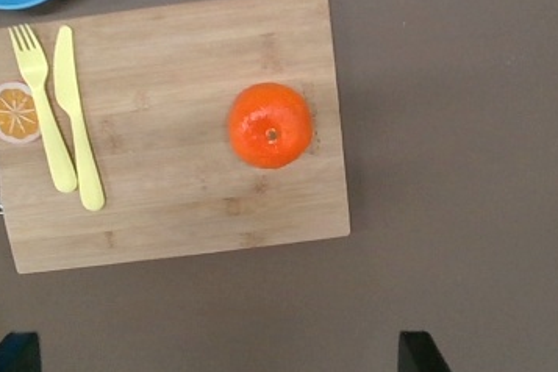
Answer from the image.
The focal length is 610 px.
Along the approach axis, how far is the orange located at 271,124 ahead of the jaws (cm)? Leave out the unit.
34.1
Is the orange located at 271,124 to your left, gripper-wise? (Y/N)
N
